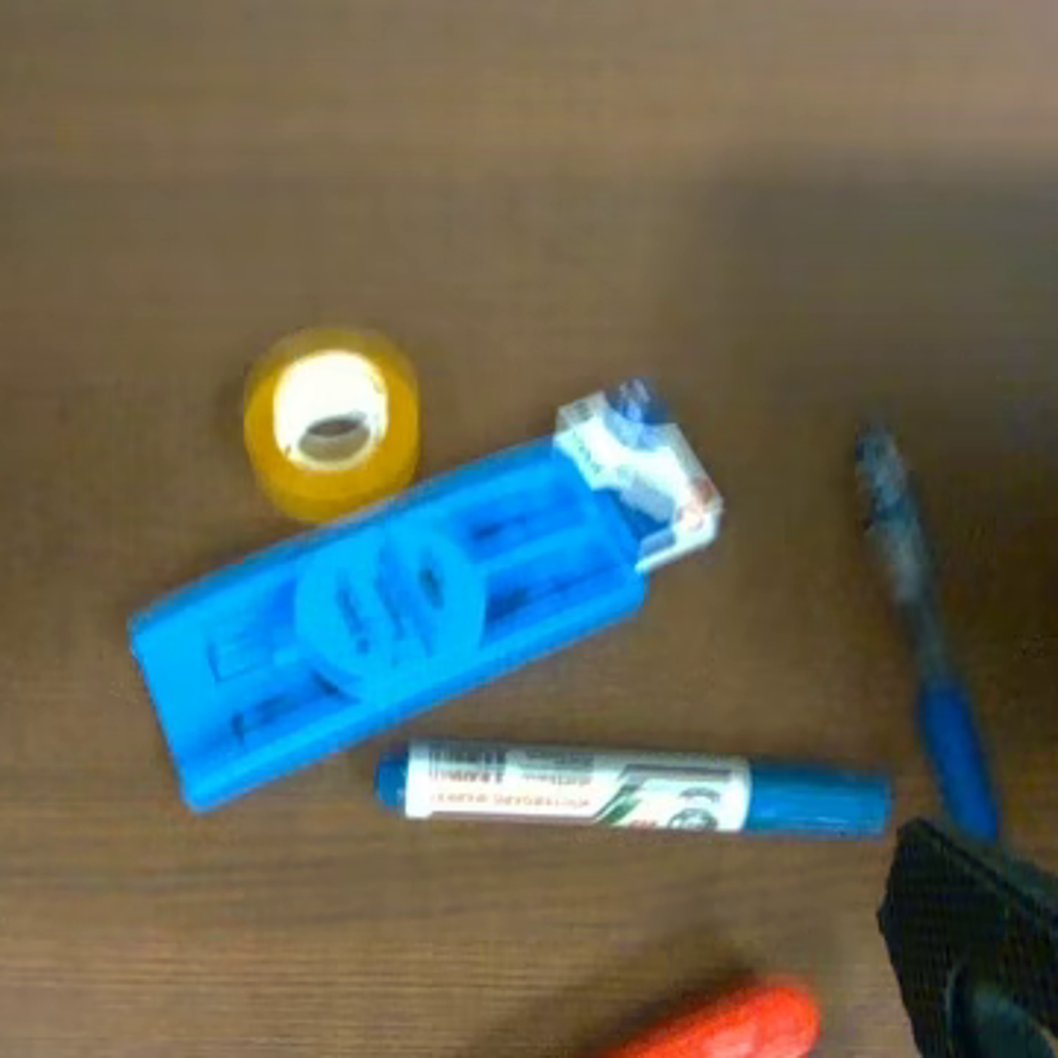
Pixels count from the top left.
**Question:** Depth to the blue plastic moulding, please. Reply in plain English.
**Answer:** I'd say 27.1 centimetres.

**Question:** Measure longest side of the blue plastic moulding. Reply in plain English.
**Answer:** It comes to about 15.1 centimetres.

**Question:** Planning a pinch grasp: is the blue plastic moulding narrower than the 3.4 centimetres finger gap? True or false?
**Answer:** false

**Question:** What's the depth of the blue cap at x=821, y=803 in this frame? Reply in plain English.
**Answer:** Around 26.2 centimetres.

